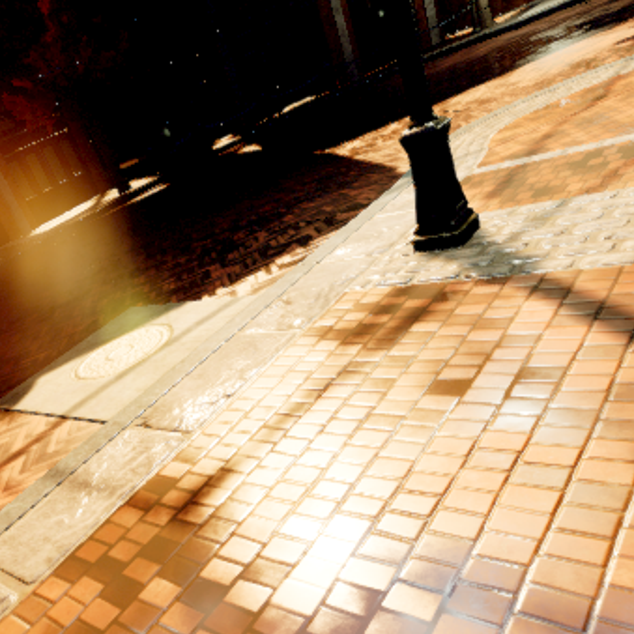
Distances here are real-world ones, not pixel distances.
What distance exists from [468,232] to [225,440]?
8.45ft

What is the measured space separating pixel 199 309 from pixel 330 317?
1.97 m

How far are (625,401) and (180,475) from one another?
6.78 feet

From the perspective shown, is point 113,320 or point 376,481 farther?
point 113,320

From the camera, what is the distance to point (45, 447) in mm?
4188

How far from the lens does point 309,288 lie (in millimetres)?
5045

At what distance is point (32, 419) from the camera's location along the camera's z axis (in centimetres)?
477

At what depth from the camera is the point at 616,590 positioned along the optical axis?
1839 millimetres

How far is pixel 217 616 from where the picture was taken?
209 cm

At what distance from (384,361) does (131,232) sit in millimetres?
9573

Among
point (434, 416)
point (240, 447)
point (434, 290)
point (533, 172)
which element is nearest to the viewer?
point (434, 416)

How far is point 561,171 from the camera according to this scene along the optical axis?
573 centimetres

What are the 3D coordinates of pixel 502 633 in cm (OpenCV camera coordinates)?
(55, 96, 179)

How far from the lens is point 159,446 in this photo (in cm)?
339

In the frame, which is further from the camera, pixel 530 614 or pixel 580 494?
pixel 580 494

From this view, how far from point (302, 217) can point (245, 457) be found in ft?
17.5

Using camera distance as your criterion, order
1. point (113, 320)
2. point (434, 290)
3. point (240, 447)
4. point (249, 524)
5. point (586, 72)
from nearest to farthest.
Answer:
point (249, 524), point (240, 447), point (434, 290), point (113, 320), point (586, 72)

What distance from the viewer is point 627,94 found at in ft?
24.4

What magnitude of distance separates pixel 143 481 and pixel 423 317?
2.01 metres

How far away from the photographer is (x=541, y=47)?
1401cm

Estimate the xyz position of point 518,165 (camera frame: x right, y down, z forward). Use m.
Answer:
(1.79, -1.32, 6.30)

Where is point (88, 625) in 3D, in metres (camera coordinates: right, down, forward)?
(-0.95, 1.29, 2.21)

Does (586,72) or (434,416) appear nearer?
(434,416)
